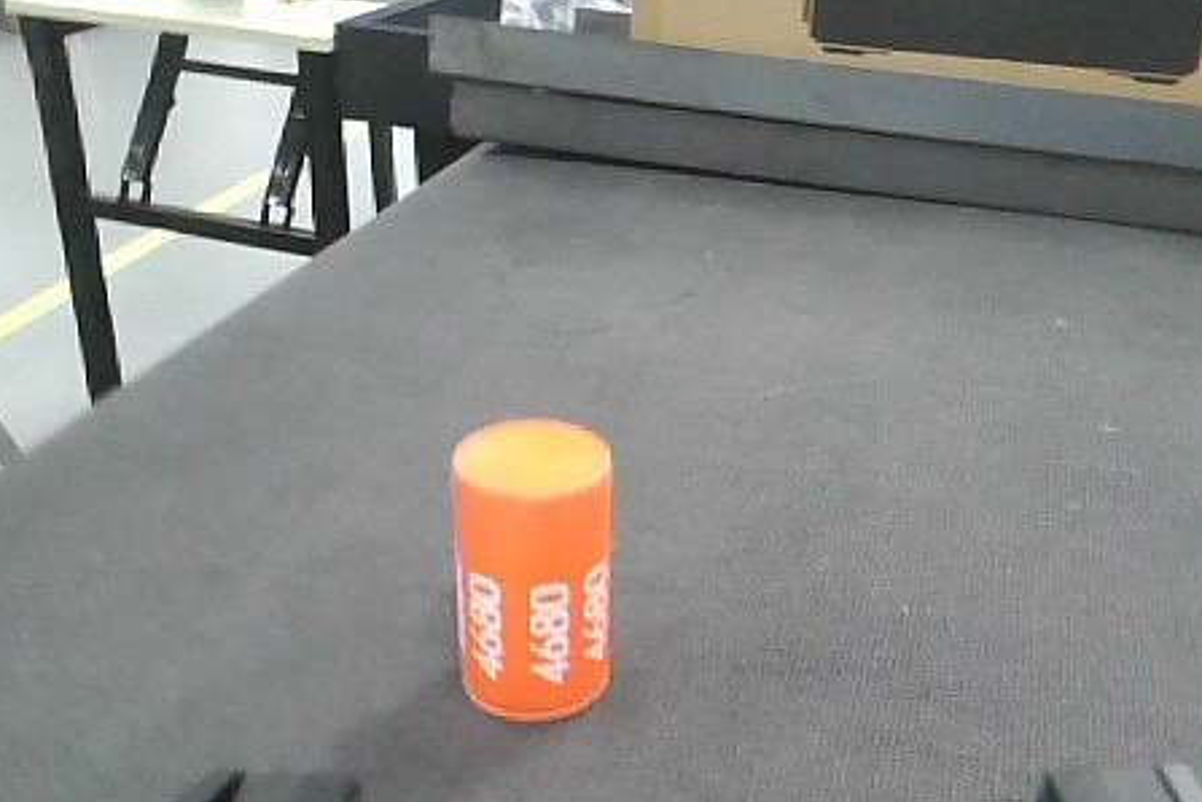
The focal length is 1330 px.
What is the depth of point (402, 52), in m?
1.362
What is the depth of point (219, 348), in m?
0.643
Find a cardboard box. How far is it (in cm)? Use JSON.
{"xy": [1165, 17], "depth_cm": 80.9}
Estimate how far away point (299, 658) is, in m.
0.434
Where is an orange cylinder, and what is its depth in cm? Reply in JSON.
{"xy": [533, 477], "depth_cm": 38.3}
